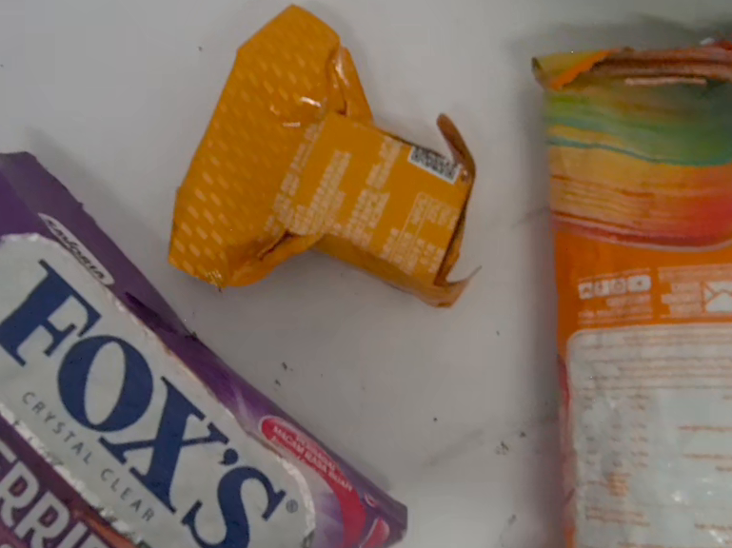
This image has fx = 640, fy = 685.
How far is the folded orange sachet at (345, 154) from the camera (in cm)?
16.3
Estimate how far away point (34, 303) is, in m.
0.146
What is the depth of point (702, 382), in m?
0.147
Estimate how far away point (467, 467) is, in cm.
17.7
